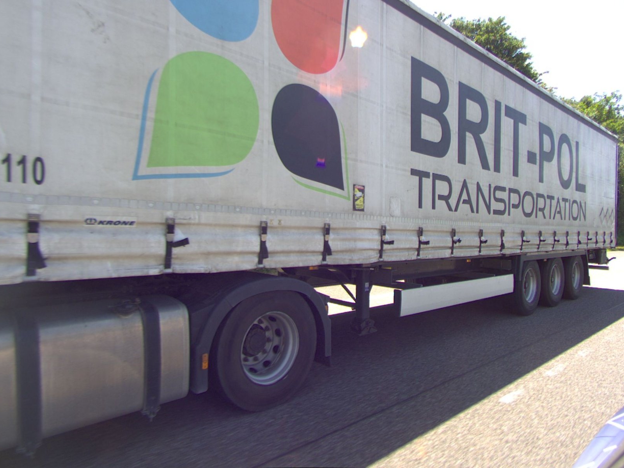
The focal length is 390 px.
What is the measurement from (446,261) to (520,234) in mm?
1422

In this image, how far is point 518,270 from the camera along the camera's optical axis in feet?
21.2

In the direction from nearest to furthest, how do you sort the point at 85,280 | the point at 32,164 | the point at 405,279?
the point at 32,164 < the point at 85,280 < the point at 405,279

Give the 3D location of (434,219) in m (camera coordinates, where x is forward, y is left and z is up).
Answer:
(4.64, -1.47, 0.16)

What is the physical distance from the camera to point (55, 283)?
8.08 feet

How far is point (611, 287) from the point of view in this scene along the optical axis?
1022 cm

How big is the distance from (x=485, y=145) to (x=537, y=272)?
3110mm

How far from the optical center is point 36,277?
2.13 m

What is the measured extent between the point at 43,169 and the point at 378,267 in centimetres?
348

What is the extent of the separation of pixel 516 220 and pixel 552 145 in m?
2.10

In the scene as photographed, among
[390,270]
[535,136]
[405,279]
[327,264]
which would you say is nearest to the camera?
[327,264]

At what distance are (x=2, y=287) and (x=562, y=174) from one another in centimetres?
866

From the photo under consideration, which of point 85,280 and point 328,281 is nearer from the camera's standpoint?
point 85,280

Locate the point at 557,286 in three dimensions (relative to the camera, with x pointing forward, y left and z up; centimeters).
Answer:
(765, -483, -99)

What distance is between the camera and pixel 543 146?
6.88 meters

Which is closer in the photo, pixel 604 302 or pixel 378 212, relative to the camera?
pixel 378 212

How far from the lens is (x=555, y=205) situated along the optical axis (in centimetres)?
725

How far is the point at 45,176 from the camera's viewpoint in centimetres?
213

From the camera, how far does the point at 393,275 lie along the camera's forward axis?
4881 mm

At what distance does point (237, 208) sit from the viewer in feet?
9.37

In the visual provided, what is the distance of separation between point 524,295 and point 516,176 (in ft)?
6.63

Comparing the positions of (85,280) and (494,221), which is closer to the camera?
(85,280)

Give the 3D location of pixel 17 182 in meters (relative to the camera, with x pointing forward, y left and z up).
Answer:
(2.07, 1.58, 0.27)
